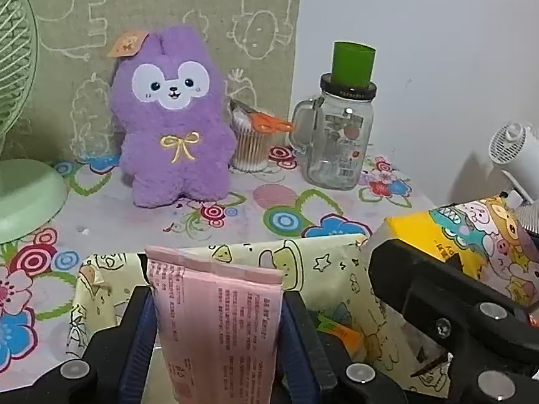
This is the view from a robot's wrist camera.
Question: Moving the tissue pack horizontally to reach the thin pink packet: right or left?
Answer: left

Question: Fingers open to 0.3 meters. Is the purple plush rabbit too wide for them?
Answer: No

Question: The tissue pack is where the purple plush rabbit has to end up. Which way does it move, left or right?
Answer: right

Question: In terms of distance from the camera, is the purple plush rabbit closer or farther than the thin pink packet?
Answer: farther

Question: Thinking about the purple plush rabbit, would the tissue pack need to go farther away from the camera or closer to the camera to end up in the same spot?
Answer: farther

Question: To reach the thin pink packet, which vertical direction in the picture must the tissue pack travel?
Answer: down

